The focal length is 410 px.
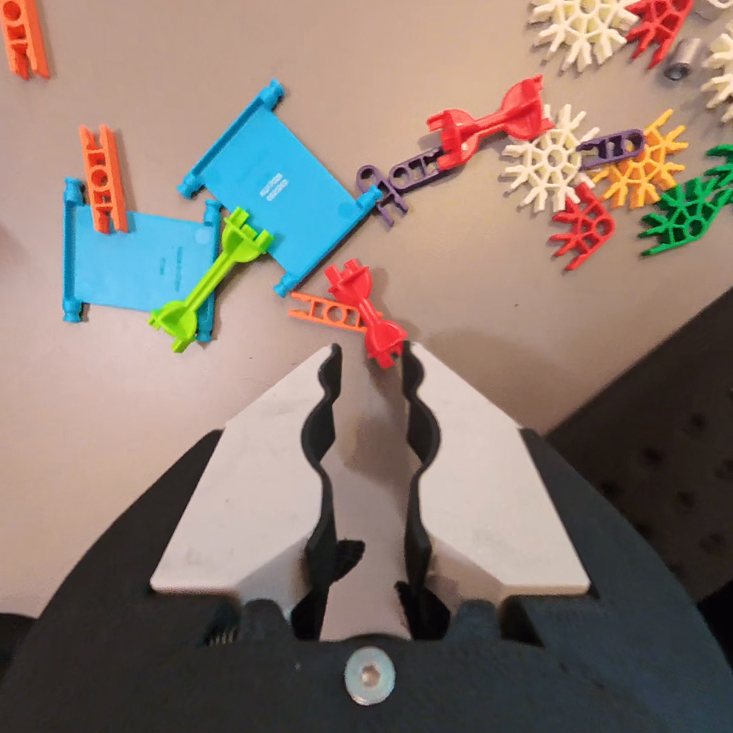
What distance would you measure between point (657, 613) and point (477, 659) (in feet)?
0.096

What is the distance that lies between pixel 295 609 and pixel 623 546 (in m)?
0.161

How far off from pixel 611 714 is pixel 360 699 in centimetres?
2.8

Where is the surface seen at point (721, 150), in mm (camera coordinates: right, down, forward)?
(138, -83, 162)

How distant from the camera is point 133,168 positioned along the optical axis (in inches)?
6.63

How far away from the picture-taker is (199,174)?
0.167 m

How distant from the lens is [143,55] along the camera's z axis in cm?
16.4

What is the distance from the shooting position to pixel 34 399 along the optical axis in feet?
0.588

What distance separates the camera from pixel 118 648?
5.4 cm

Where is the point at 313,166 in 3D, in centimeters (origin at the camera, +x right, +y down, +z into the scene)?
(-2.0, -7.7, 16.5)

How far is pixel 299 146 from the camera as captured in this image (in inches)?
6.48

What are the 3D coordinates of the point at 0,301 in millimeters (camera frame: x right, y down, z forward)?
(-151, -26, 174)

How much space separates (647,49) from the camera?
0.534ft

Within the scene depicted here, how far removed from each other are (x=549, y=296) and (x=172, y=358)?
0.532 ft

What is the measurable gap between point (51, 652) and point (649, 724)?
74 mm

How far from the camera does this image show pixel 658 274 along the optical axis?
17.3 cm

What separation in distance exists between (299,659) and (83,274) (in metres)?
0.178

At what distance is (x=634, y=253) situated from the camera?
0.172 metres
